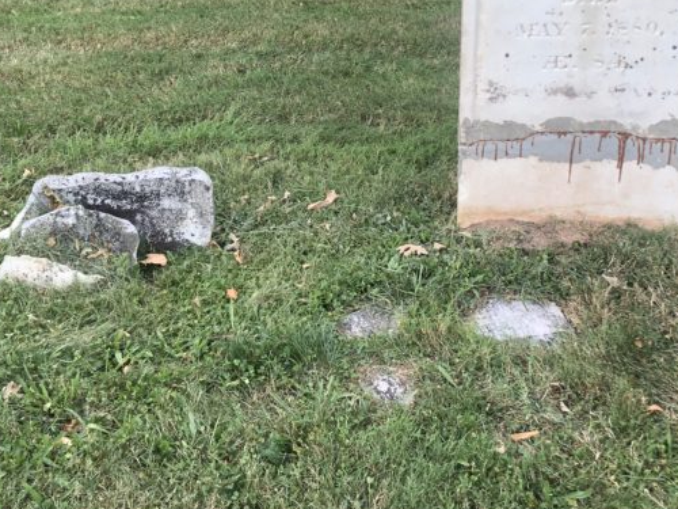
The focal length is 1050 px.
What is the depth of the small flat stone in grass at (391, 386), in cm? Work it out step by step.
Edges: (361, 382), (415, 390)
Physical size ≈ 15.0 cm
Size in the image = √((415 − 361)² + (390 − 382)²) = 55 px
Depth = focal length × physical size / size in the image = 1050 × 15.0 / 55 = 286.4 cm
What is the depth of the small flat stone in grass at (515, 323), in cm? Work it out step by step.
Edges: (471, 318), (568, 323)
Physical size ≈ 29.5 cm
Size in the image = √((568 − 471)² + (323 − 318)²) = 97 px
Depth = focal length × physical size / size in the image = 1050 × 29.5 / 97 = 319.3 cm
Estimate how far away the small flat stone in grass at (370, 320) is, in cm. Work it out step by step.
Edges: (341, 326), (398, 318)
Physical size ≈ 17.5 cm
Size in the image = √((398 − 341)² + (326 − 318)²) = 58 px
Depth = focal length × physical size / size in the image = 1050 × 17.5 / 58 = 316.8 cm
